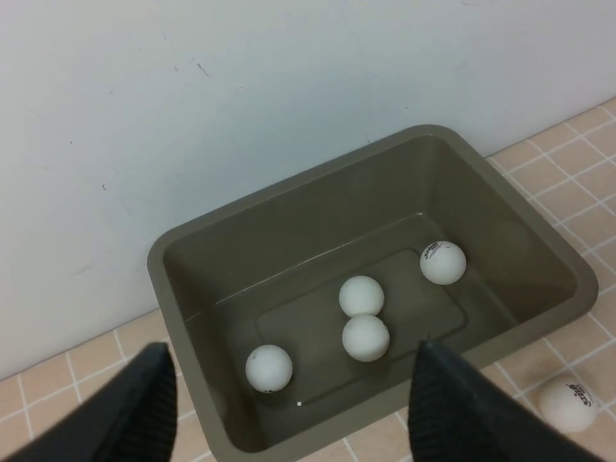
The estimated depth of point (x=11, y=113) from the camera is 0.361 metres.
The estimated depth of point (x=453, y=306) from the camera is 0.540 metres.
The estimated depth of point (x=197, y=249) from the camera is 0.509 metres.
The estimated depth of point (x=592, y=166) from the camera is 0.623 metres.
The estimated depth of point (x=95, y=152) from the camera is 0.411 metres.
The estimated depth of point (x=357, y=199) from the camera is 0.560 metres.
